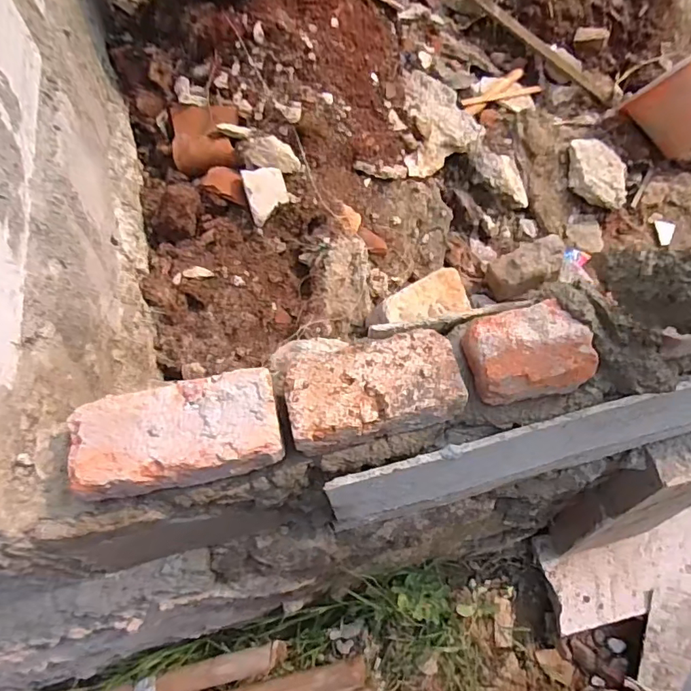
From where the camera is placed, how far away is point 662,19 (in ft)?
4.806

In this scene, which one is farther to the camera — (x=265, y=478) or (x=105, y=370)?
(x=105, y=370)

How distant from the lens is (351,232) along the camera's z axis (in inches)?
39.24

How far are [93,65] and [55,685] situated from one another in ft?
3.932

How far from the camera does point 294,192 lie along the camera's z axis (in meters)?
1.014

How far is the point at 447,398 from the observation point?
1.440 feet

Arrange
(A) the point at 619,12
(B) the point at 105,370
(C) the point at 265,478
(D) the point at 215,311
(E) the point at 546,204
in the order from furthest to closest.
(A) the point at 619,12, (E) the point at 546,204, (D) the point at 215,311, (B) the point at 105,370, (C) the point at 265,478

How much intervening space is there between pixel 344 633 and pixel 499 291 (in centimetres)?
83.2

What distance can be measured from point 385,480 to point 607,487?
19.40 inches

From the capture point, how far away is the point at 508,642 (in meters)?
1.014

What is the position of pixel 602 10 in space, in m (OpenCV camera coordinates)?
(0.731, -0.937, 1.493)

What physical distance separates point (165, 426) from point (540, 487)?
0.485m

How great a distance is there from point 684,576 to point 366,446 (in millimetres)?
928

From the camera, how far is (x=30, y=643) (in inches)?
23.52

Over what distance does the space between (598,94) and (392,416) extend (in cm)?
138.9

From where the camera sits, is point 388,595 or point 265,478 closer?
point 265,478

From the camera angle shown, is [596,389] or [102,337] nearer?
[596,389]

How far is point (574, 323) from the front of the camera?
46.6 centimetres

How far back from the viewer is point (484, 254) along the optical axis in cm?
125.4

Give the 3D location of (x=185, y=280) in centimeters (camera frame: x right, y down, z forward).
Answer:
(-27.6, -10.9, 91.9)

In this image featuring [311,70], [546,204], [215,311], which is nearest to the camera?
[215,311]

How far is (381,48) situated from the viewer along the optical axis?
3.675ft

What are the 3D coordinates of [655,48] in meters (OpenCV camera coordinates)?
(0.872, -0.825, 1.465)
